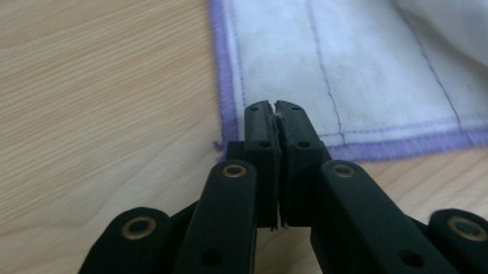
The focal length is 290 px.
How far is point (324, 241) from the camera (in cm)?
6.9
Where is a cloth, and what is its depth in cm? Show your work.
Location: (327, 46)
Edge pixels: (217, 60), (482, 60)
Apparent span = 482 − 217 = 265 px
Actual span ≈ 10.9 cm
Distance from the camera = focal length × actual span / apparent span = 290 × 10.9 / 265 = 11.9 cm
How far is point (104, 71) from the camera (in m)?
0.14
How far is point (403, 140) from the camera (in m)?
0.11
